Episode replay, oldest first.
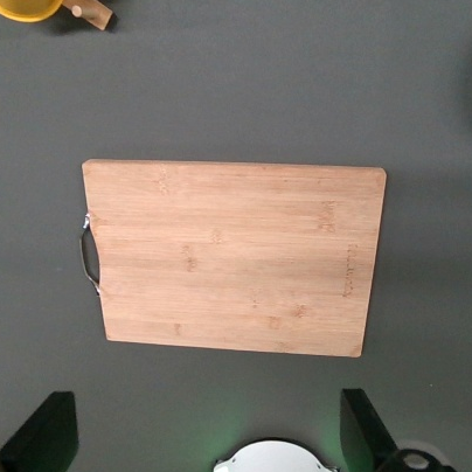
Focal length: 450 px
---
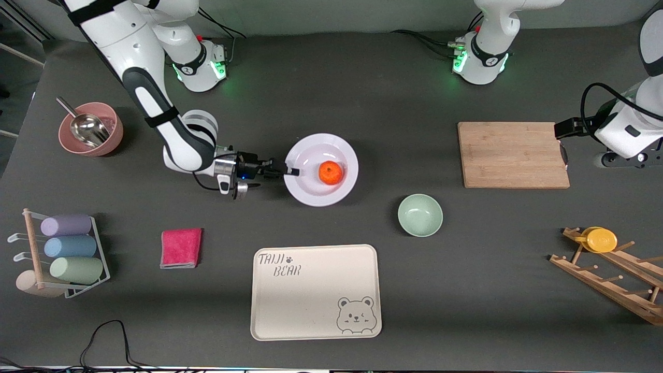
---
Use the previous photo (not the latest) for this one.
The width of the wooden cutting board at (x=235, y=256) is 12.8 inches.
